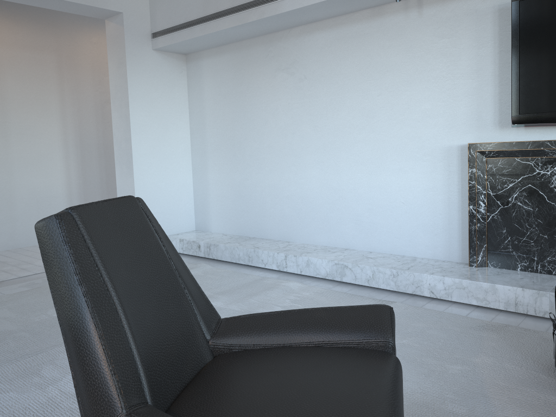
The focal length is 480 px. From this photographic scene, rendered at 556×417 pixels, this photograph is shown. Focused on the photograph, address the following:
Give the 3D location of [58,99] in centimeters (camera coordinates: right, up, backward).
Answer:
(-245, 100, -537)

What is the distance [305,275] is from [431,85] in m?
1.59

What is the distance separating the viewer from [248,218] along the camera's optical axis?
434 cm

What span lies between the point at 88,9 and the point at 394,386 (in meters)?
3.99

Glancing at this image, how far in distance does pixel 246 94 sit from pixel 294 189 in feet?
3.17

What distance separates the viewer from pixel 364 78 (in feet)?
11.3

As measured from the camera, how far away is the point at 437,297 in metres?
2.83

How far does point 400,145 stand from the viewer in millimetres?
3312

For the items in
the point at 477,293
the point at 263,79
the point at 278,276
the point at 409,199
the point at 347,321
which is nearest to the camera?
the point at 347,321

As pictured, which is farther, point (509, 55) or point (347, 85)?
point (347, 85)

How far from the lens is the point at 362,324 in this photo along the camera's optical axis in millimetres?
1390

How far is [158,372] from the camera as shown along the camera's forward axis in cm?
112

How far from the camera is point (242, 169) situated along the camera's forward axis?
4.34 meters

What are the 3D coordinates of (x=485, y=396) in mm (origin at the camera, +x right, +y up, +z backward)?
(758, -757, -1762)

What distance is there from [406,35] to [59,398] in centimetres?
285

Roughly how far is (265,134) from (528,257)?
222cm

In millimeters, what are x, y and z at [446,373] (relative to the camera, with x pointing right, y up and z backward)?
(678, -745, -1942)

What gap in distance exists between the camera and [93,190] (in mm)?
5710

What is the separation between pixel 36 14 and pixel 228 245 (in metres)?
3.43

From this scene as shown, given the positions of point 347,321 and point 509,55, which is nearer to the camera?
point 347,321

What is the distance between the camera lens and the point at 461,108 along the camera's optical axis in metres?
3.02

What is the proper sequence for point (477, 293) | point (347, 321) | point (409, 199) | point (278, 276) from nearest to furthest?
1. point (347, 321)
2. point (477, 293)
3. point (409, 199)
4. point (278, 276)

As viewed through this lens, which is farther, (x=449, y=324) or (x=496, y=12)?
(x=496, y=12)
